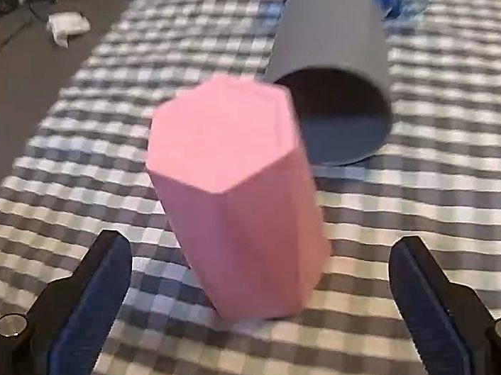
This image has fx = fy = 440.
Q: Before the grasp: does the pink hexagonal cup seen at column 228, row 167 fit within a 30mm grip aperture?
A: nope
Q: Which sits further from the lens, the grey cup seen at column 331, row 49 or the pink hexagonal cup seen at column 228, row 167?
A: Checking the pink hexagonal cup seen at column 228, row 167 against the grey cup seen at column 331, row 49, the farther from the camera turns out to be the grey cup.
